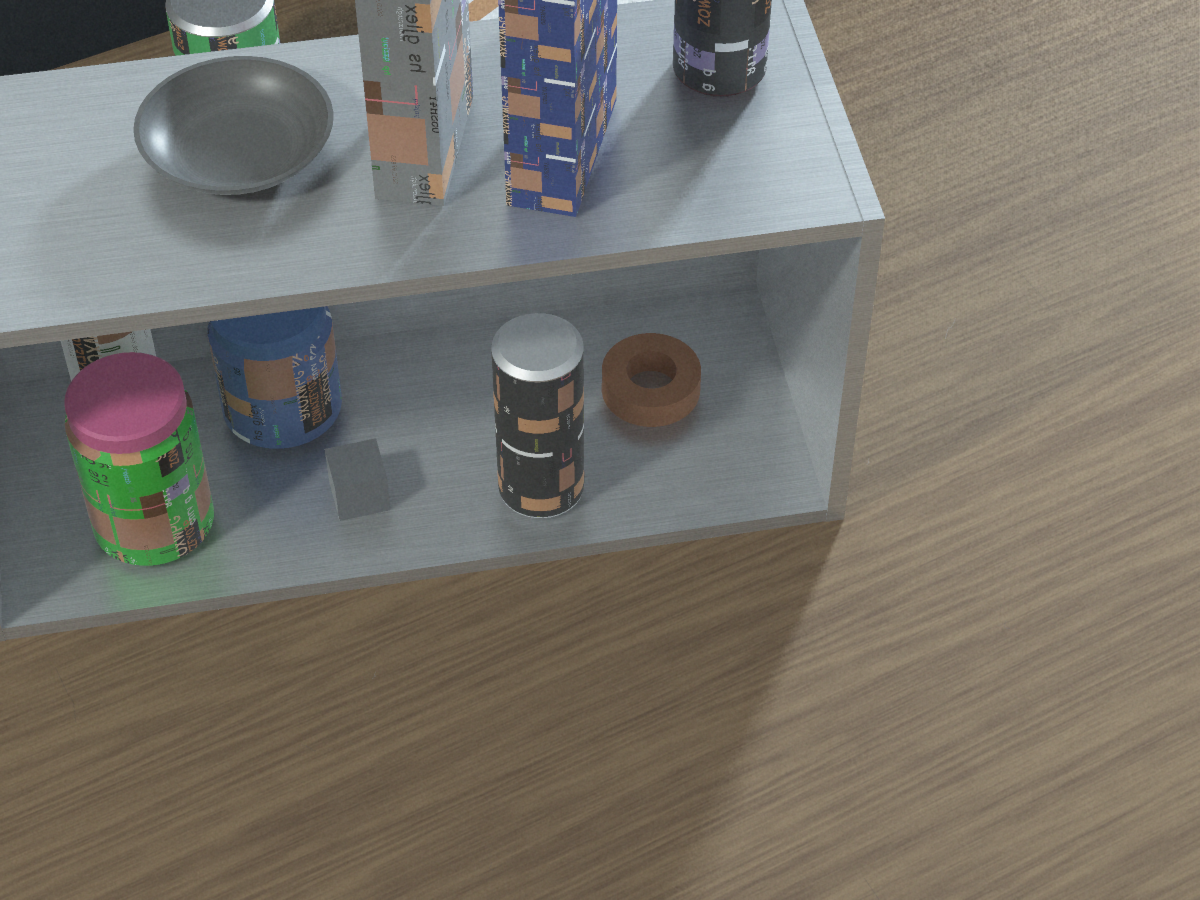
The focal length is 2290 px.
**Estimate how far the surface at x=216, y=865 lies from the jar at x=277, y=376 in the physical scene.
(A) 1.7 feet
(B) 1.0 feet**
B

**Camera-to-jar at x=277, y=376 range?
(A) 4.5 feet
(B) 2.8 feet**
A

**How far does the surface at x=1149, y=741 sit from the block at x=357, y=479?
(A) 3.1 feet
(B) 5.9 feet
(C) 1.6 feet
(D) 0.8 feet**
C

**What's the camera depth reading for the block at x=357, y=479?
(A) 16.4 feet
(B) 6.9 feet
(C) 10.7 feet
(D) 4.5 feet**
D

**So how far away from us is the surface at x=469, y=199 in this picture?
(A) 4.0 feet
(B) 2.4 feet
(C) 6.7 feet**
A

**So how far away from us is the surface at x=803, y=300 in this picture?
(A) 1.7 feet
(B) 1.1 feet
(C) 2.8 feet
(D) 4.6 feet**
D

